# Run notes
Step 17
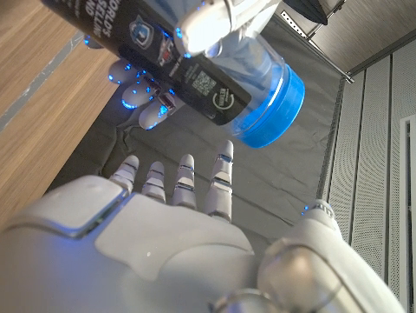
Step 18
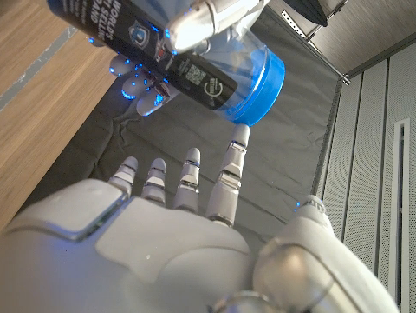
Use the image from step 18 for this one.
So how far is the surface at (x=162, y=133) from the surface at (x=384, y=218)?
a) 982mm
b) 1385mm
b)
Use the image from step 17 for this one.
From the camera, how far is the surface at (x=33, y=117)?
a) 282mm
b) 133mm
a)
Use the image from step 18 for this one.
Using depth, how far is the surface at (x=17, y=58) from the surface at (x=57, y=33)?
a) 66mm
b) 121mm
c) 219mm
a)
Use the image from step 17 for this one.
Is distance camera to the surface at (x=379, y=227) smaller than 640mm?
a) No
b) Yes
a)
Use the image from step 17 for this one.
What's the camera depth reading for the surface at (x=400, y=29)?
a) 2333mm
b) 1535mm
b)
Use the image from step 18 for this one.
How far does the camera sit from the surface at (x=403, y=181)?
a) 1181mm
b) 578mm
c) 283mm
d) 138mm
a)
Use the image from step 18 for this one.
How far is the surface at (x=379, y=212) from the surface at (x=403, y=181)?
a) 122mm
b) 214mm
b)
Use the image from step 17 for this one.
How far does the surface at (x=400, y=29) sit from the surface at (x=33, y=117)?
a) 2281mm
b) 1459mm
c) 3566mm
a)
